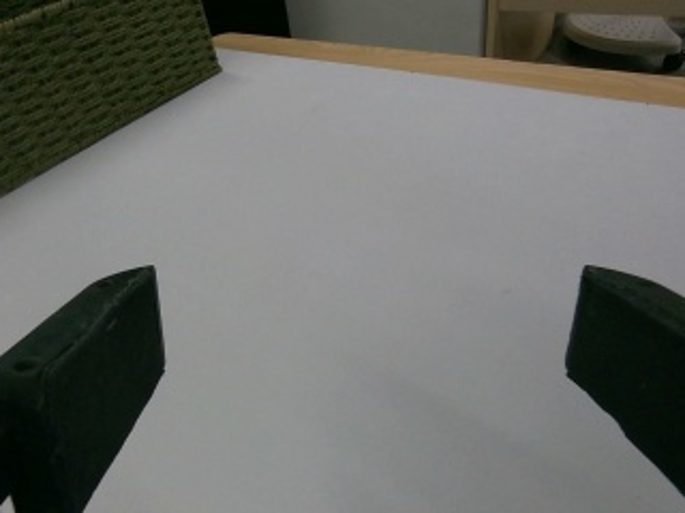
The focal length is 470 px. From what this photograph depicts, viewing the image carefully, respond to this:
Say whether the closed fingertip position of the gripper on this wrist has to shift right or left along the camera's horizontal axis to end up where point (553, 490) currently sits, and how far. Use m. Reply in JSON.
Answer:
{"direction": "right", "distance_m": 0.072}

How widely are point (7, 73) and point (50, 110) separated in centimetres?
4.1

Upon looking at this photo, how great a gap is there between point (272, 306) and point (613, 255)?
18.3 cm

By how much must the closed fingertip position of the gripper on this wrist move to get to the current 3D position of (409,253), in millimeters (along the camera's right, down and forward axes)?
(35, -8, 159)

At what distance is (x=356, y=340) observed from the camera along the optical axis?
23.2cm

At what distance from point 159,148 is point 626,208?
36.9cm

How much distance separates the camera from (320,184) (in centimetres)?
33.7

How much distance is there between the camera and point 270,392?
0.216 m

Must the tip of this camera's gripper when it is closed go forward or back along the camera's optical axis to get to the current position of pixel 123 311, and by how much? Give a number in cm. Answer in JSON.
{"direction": "back", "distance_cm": 3.5}

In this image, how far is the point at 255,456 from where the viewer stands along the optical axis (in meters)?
0.196

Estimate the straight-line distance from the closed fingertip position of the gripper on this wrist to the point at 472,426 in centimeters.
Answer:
11.3

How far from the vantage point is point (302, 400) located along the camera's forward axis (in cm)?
21.2

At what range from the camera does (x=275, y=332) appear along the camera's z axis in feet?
0.798

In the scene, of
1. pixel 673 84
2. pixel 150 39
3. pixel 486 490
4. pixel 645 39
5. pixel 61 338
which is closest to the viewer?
pixel 61 338

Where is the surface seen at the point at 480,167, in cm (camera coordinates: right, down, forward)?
(9.4, -6.1, 32.3)

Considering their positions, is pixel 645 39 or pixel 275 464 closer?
pixel 275 464

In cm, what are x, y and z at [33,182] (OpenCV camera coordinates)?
(-28.0, -6.7, 40.6)

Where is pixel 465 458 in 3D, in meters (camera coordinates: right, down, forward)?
(0.048, 0.079, 0.184)

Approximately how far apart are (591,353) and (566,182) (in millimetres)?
230

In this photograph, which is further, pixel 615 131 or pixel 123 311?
pixel 615 131

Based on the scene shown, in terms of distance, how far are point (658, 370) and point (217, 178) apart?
0.333 m

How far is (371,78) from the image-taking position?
45.9 cm

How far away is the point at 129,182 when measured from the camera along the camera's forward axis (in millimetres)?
382

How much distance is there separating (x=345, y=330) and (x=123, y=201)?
0.230m

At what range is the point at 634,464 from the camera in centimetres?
17.4

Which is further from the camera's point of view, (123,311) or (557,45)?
(557,45)

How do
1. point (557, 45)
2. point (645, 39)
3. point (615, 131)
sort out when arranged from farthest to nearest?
point (557, 45) → point (645, 39) → point (615, 131)
